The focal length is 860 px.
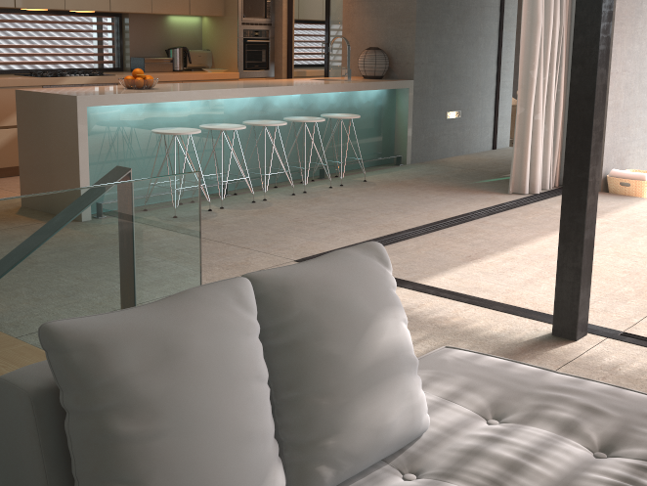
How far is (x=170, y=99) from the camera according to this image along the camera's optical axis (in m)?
6.68

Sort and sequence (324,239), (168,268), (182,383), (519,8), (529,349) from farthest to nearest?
(519,8), (324,239), (529,349), (168,268), (182,383)

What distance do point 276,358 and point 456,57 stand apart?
8.32 metres

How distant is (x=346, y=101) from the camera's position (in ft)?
28.1

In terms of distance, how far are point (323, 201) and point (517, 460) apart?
5218 mm

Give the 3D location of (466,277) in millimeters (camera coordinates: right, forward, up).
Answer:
(844, 5078, -200)

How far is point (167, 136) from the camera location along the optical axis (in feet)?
22.7

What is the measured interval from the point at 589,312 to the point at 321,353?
2948 millimetres

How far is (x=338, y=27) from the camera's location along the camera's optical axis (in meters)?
10.1

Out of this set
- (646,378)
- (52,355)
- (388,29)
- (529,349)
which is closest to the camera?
(52,355)

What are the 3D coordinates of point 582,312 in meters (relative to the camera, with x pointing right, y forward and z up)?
(1.20, 3.99, -0.32)

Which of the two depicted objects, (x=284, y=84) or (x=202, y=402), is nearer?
(x=202, y=402)

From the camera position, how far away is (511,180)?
7.59m

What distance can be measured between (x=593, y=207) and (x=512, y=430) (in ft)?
6.45

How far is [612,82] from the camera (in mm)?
7762

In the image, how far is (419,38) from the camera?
9.05 m

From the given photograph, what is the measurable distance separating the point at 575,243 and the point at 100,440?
9.44 feet

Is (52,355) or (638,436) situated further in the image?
(638,436)

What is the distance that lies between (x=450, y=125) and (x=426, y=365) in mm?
7423

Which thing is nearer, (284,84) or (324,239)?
(324,239)

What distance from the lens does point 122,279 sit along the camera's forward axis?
2.31m

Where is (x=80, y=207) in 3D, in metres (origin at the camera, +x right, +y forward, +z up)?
(-0.61, 2.17, 0.09)

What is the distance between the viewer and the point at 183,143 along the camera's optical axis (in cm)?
665
